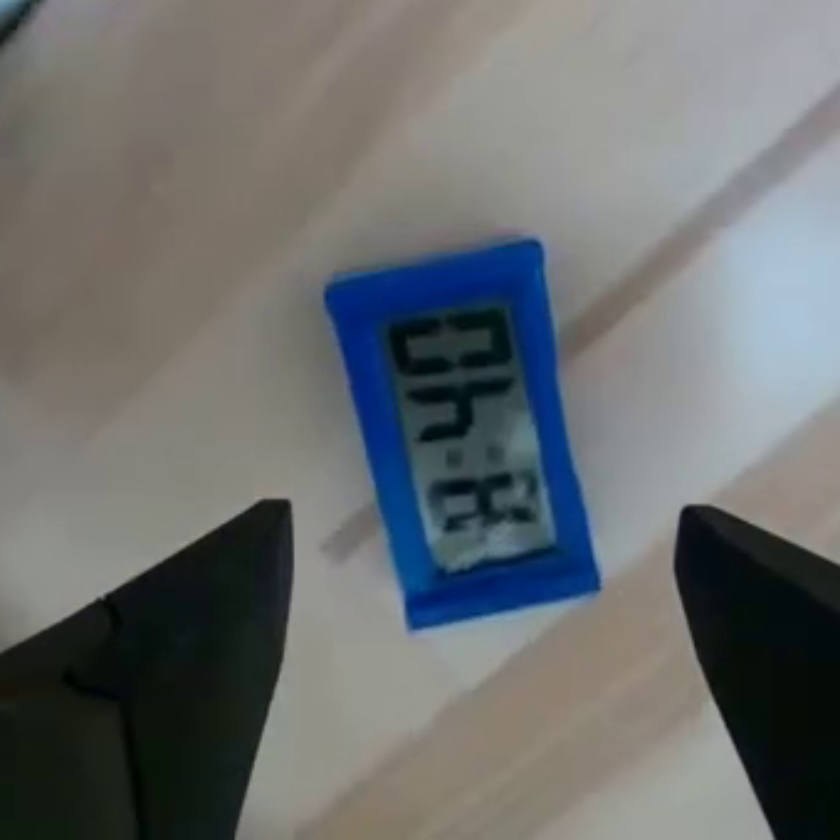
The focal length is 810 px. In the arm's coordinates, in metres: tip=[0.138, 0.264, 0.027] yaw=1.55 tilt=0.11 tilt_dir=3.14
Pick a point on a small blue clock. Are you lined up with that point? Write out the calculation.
Small blue clock: pixel (443, 319)
Spot straight below the gripper: (473, 464)
Error right in the image ~ -0.007 m
Error up in the image ~ 0.025 m
Image right, in the arm's axes = (cos(yaw), sin(yaw)) = (cos(1.55), sin(1.55)) = (0.021, 1.000)
Image up, in the arm's axes = (-sin(yaw), cos(yaw)) = (-1.000, 0.021)
Move = error right * image right + error up * image up = -0.007 * (0.021, 1.000) + 0.025 * (-1.000, 0.021) = (-0.025, -0.006) m
New position = tip + move = (0.138, 0.264) + (-0.025, -0.006) = (0.113, 0.258) m
Length of the move = sqrt((-0.025)**2 + (-0.006)**2) = 0.026 m
Lined up (within 0.02 m)? 0.026 >= 0.02, so no
